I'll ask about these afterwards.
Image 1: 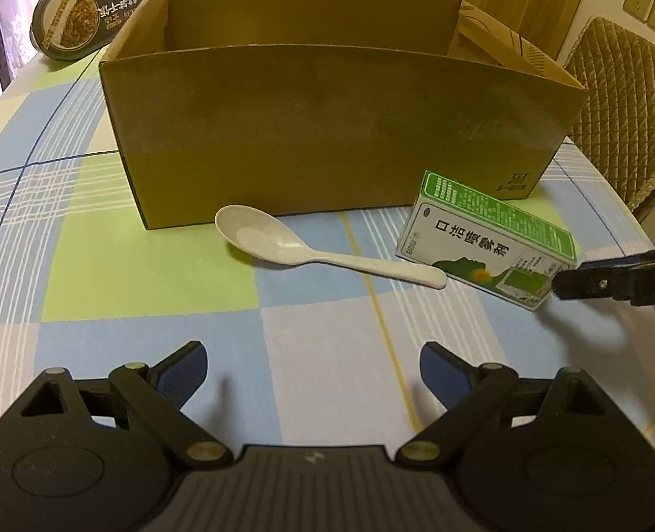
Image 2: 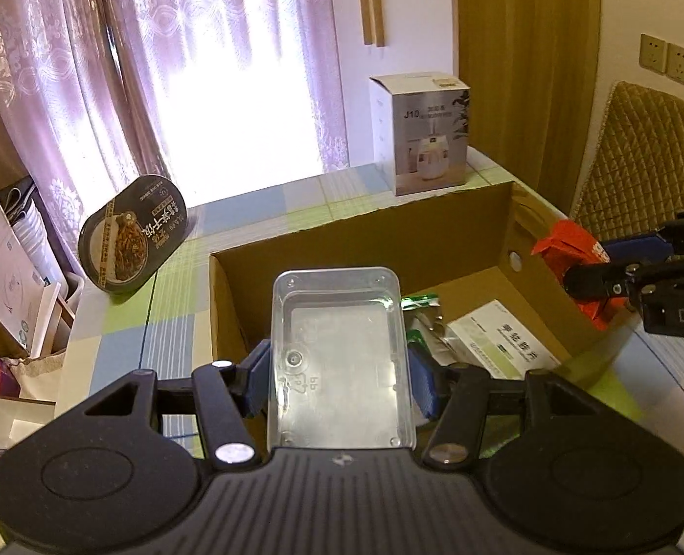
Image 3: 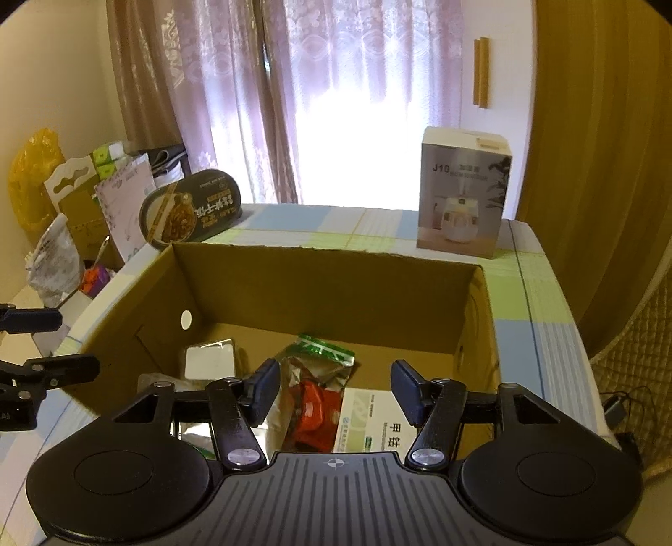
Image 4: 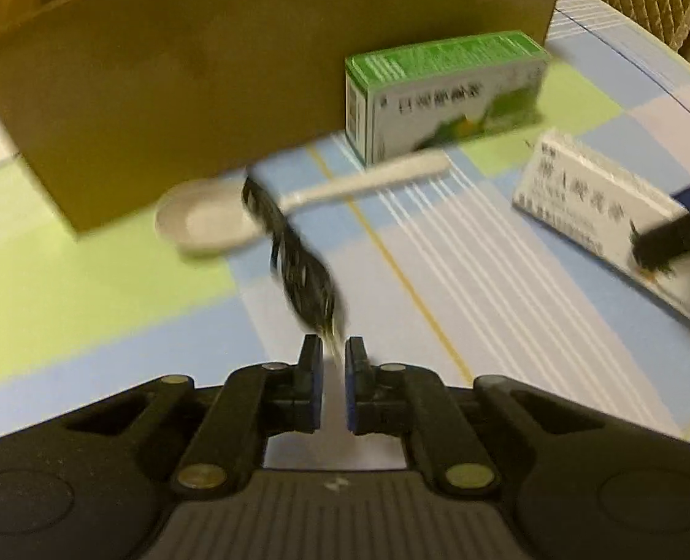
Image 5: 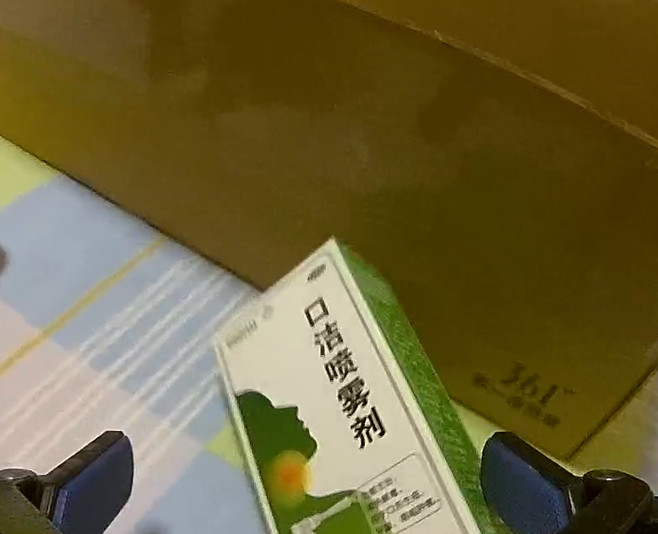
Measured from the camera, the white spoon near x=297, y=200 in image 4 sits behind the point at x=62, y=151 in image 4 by 55 millimetres.
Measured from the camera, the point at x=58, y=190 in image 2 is 1156 millimetres away.
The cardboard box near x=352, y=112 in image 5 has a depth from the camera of 181 millimetres.
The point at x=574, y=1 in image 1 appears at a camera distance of 653 millimetres.
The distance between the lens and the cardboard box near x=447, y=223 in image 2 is 382 millimetres.
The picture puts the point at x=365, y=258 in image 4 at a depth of 216 millimetres.
